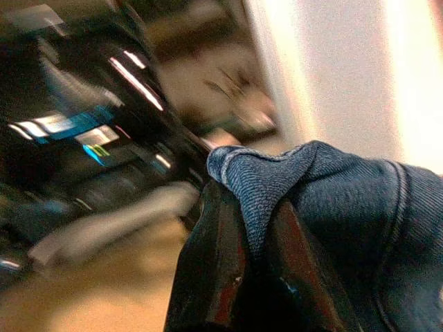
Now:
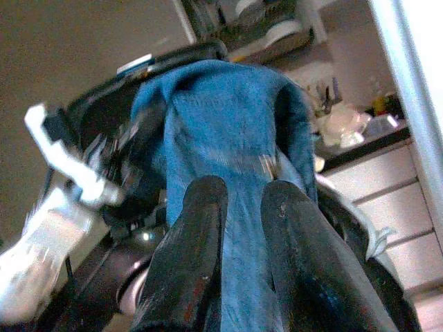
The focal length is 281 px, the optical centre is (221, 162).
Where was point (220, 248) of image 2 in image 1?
on the gripper
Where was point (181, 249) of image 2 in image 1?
on the gripper
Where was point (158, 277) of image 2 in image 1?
on the gripper
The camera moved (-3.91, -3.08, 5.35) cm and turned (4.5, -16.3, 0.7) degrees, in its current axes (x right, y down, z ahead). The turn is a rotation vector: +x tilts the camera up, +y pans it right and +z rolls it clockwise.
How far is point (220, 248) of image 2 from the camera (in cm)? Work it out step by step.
Match in image 1: it moves with the camera, so can't triangulate
Depth by eye: about 6.8 cm
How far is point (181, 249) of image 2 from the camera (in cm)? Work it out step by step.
Match in image 1: it moves with the camera, so can't triangulate
Depth by eye: about 6.4 cm
